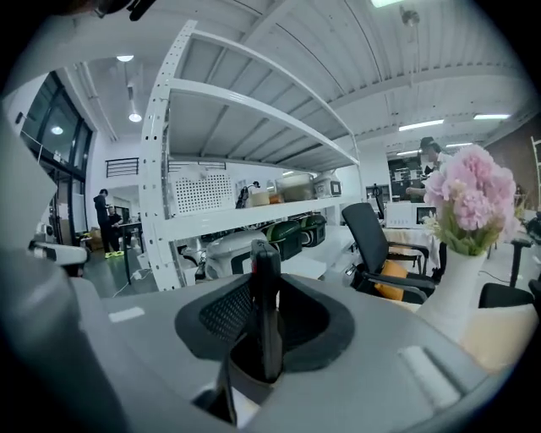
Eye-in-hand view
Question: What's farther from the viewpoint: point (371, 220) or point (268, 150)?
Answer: point (268, 150)

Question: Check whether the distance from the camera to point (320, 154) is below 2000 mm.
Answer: Yep.

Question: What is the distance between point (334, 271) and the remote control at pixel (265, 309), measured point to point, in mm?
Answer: 971

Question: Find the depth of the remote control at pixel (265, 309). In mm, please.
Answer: 97

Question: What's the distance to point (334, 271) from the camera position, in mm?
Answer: 847

